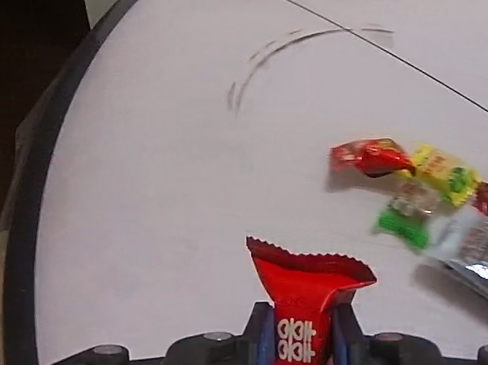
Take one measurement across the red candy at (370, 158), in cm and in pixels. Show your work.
Physical size ≈ 4.7 cm
Endpoints: (330, 162), (407, 155)
Size in the image = √((407 - 330)² + (162 - 155)²) = 77 px
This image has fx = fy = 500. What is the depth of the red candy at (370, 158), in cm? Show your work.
Depth = focal length · physical size / size in the image = 500 · 4.7 / 77 = 30.5 cm
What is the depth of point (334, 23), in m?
0.41
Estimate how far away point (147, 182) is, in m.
0.29
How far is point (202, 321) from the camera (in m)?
0.24
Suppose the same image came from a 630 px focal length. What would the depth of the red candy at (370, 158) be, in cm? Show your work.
Depth = focal length · physical size / size in the image = 630 · 4.7 / 77 = 38.5 cm
